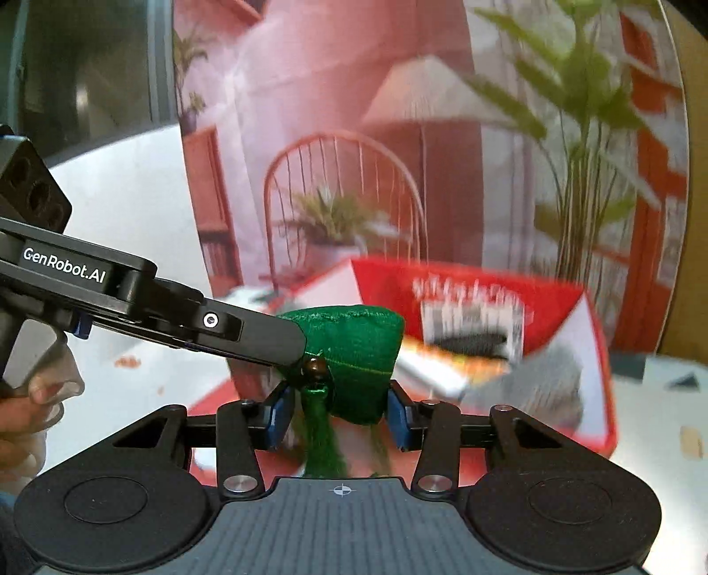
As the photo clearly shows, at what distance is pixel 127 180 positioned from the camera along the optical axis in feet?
3.141

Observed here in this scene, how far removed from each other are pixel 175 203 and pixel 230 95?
20.56 inches

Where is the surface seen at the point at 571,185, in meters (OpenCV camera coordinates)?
(0.371, -0.198, 0.408)

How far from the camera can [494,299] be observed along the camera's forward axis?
34.5 centimetres

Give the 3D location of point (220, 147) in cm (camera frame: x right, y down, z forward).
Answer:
(-32.4, -43.3, 77.6)

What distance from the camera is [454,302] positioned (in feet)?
1.226

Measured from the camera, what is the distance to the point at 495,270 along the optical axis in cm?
55.5

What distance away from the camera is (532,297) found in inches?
12.53

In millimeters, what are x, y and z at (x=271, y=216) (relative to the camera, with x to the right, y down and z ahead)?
(-169, -228, 783)

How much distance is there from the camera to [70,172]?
83.9 cm

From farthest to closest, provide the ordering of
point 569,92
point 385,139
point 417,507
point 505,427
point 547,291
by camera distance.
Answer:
point 385,139
point 569,92
point 547,291
point 505,427
point 417,507

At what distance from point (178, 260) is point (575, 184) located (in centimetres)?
122.9

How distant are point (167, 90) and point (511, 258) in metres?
1.378

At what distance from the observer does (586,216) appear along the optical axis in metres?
0.413

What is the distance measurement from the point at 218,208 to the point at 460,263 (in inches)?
26.43

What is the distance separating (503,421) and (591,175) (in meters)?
0.523

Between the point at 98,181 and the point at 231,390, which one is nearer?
the point at 231,390

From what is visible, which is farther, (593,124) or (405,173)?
(405,173)

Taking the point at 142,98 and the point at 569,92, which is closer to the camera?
the point at 569,92

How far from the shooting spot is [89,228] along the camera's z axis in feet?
3.087

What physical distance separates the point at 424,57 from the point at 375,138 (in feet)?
0.620

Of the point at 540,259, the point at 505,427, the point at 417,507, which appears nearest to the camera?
the point at 417,507

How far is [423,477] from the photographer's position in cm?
5.8
